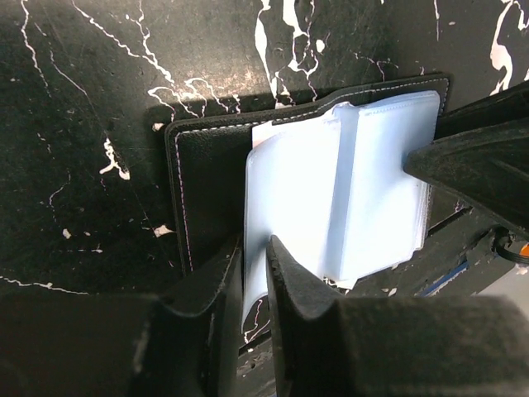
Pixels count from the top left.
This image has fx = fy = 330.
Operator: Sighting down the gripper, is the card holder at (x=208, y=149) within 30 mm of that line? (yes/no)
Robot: no
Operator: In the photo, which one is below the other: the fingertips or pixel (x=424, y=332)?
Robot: pixel (x=424, y=332)
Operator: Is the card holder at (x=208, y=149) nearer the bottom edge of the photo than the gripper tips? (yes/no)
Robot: no
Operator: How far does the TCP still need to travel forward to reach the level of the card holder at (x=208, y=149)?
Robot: 1.2 cm
